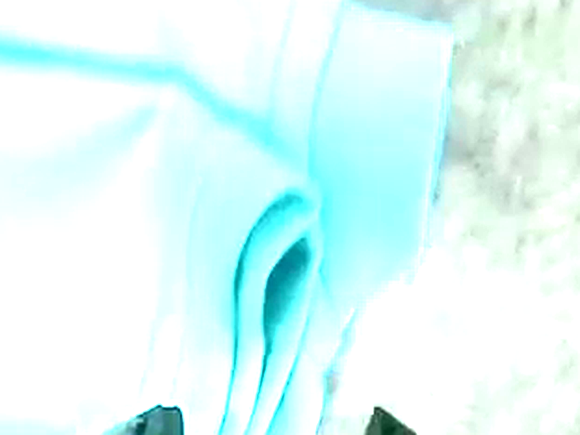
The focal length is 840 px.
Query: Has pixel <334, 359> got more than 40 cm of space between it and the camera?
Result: no
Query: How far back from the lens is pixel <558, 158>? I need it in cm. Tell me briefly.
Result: The camera is 18.3 cm from pixel <558, 158>.
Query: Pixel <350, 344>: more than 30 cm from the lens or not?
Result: no
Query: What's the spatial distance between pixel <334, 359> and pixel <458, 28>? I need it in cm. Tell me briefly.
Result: ~7.4 cm
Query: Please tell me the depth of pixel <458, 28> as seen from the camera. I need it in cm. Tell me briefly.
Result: About 17.8 cm.
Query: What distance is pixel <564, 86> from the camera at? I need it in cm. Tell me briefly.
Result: Looks like 18.1 cm.
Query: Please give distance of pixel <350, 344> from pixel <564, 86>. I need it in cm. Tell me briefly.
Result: About 7.0 cm.
